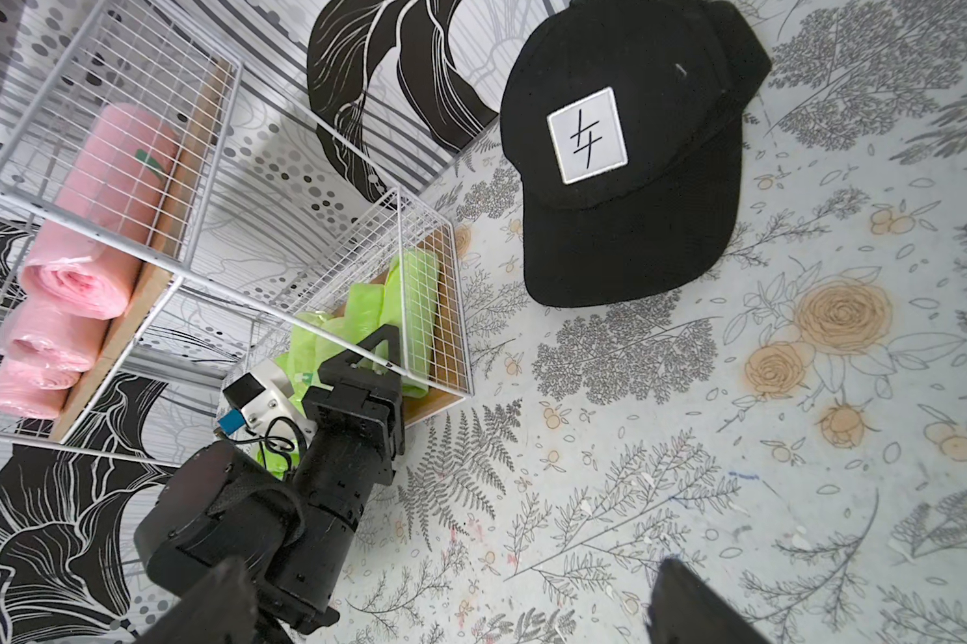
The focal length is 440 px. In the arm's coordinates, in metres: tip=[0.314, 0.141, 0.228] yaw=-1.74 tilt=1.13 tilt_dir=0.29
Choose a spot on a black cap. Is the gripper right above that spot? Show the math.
Black cap: at (649, 64)
Going straight down, the gripper lands at: (731, 584)
Error right in the image ~ 0.044 m (as if seen from straight overhead; perspective puts the point's pixel left of the landing spot)
Error up in the image ~ 0.279 m
Image right, in the arm's axes = (cos(yaw), sin(yaw)) = (cos(-1.74), sin(-1.74)) = (-0.168, -0.986)
Image up, in the arm's axes = (-sin(yaw), cos(yaw)) = (0.986, -0.168)
Move = error right * image right + error up * image up = 0.044 * (-0.168, -0.986) + 0.279 * (0.986, -0.168) = (0.268, -0.090) m
Target = tip + move = (0.314, 0.141) + (0.268, -0.090) = (0.582, 0.051) m
Length of the move = sqrt(0.268**2 + (-0.090)**2) = 0.283 m
Lined up (within 0.02 m)? 0.283 >= 0.02, so no
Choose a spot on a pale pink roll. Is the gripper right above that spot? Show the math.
Pale pink roll: at (47, 337)
Going straight down, the gripper lands at: (731, 584)
Error right in the image ~ -0.277 m
Error up in the image ~ 0.122 m
Image right, in the arm's axes = (cos(yaw), sin(yaw)) = (cos(-1.74), sin(-1.74)) = (-0.168, -0.986)
Image up, in the arm's axes = (-sin(yaw), cos(yaw)) = (0.986, -0.168)
Move = error right * image right + error up * image up = -0.277 * (-0.168, -0.986) + 0.122 * (0.986, -0.168) = (0.167, 0.253) m
Target = tip + move = (0.314, 0.141) + (0.167, 0.253) = (0.481, 0.394) m
Length of the move = sqrt(0.167**2 + 0.253**2) = 0.303 m
Lined up (within 0.02 m)? 0.303 >= 0.02, so no
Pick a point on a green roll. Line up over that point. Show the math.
Green roll: at (415, 272)
Going straight down, the gripper lands at: (731, 584)
Error right in the image ~ -0.187 m
Error up in the image ~ 0.238 m
Image right, in the arm's axes = (cos(yaw), sin(yaw)) = (cos(-1.74), sin(-1.74)) = (-0.168, -0.986)
Image up, in the arm's axes = (-sin(yaw), cos(yaw)) = (0.986, -0.168)
Move = error right * image right + error up * image up = -0.187 * (-0.168, -0.986) + 0.238 * (0.986, -0.168) = (0.266, 0.144) m
Target = tip + move = (0.314, 0.141) + (0.266, 0.144) = (0.580, 0.285) m
Length of the move = sqrt(0.266**2 + 0.144**2) = 0.302 m
Lined up before the move (within 0.02 m)? 0.302 >= 0.02, so no
